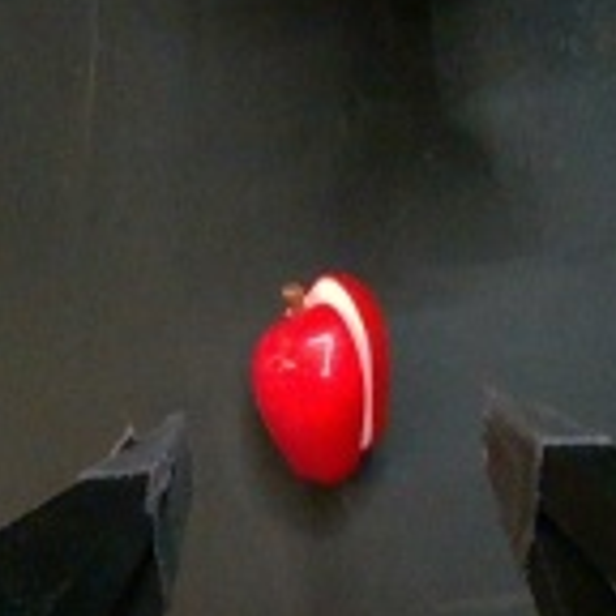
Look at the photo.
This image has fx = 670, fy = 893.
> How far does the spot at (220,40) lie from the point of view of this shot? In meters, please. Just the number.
0.354
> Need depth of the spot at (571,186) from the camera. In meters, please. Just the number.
0.300
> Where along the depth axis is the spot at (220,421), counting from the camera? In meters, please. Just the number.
0.298
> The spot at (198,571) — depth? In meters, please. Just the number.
0.282
